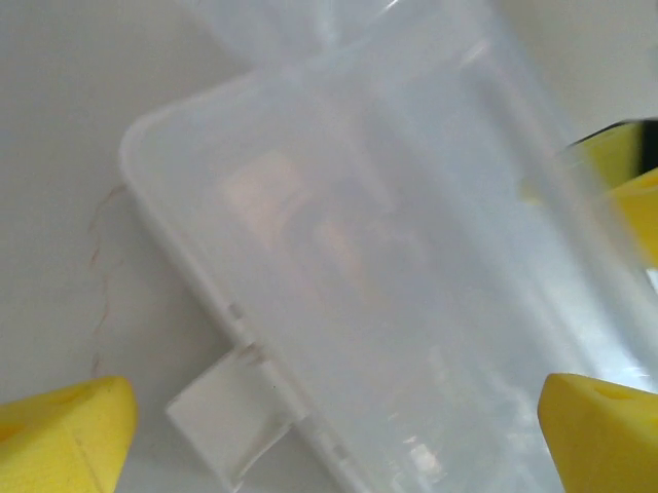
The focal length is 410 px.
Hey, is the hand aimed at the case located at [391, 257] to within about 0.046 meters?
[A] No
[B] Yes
A
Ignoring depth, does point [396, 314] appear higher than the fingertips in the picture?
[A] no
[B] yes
B
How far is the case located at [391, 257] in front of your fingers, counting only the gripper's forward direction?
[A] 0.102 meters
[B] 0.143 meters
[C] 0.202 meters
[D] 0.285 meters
C
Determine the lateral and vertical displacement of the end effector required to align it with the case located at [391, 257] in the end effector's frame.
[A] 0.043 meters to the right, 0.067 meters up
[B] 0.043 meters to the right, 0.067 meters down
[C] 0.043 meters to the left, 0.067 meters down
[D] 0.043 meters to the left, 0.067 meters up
B
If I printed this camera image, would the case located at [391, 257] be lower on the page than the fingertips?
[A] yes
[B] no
B
